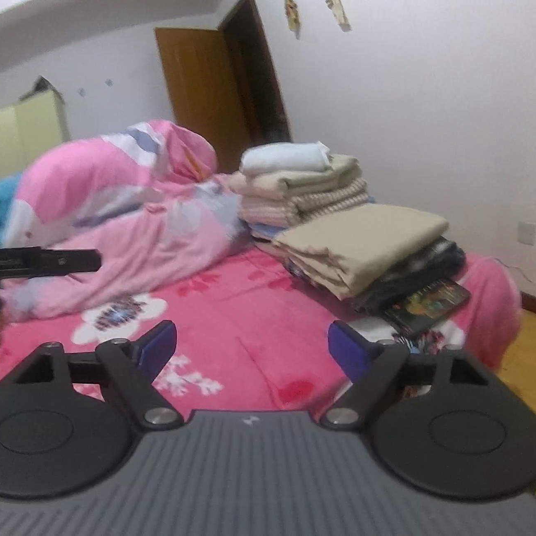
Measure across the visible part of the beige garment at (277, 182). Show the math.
True size ≈ 30.8 cm
Opposite edges: (233, 191), (359, 167)
Apparent size = √((359 - 233)² + (191 - 167)²) = 128 px
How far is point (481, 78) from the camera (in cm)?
77.9
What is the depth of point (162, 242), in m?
0.807
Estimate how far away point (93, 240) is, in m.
0.830
